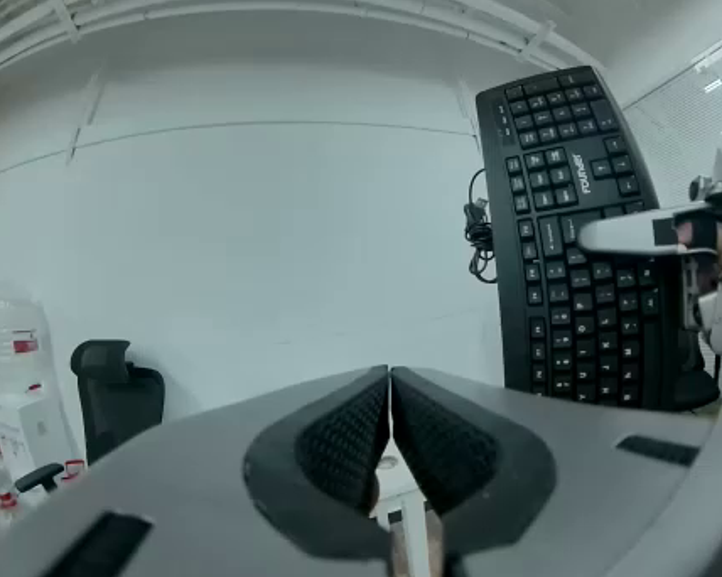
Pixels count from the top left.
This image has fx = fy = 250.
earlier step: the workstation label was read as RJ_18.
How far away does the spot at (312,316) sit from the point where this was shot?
Maybe 43.5 inches.
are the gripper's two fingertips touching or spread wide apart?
the fingertips are closed together, touching or nearly touching at the tips.
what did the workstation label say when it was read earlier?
the workstation label said RJ_18.
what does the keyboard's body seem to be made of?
black plastic
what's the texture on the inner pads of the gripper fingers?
the pads have a bumpy, grid-like texture.
